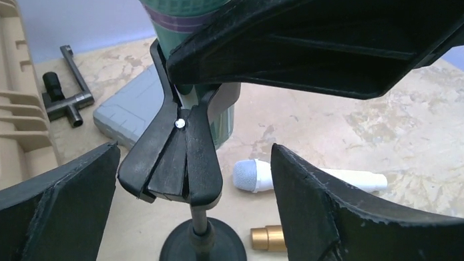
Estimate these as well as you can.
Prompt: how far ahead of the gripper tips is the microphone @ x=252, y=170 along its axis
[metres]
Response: Approximately 0.120 metres

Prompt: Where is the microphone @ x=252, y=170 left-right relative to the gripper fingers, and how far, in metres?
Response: 0.068 metres to the right

